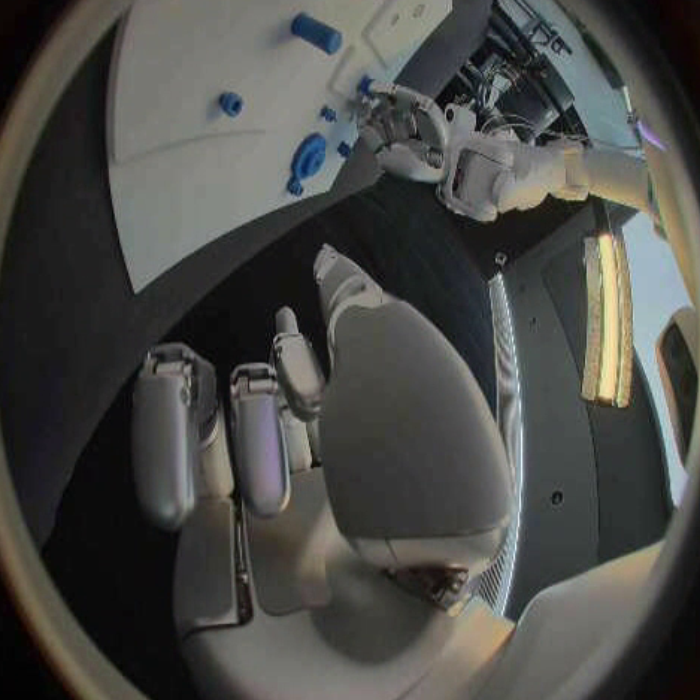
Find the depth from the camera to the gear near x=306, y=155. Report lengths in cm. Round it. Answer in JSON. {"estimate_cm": 22}
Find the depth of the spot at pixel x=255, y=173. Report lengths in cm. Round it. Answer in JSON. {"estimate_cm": 18}
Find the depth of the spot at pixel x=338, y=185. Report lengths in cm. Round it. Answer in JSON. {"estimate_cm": 44}
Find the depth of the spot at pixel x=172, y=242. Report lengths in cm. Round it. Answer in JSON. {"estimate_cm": 14}
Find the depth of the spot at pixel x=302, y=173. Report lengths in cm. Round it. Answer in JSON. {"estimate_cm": 24}
